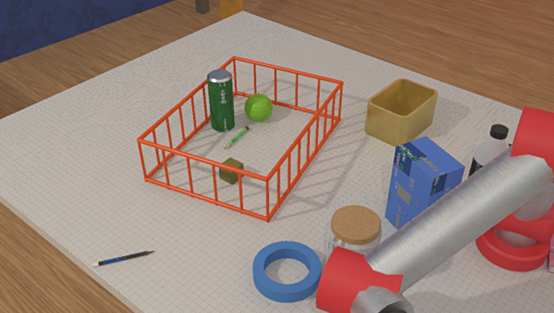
Q1. Say which is nearer to the lens: the box at (420,179) or the bin at (401,104).
A1. box

Q2. How far off is the pencil at (121,258) from whoever took this picture (centimeters)? Digits only.
A2. 95.0

Q3. Quick one: depth of the spot at pixel (337,232) (centimeters)? Digits only.
A3. 84.4

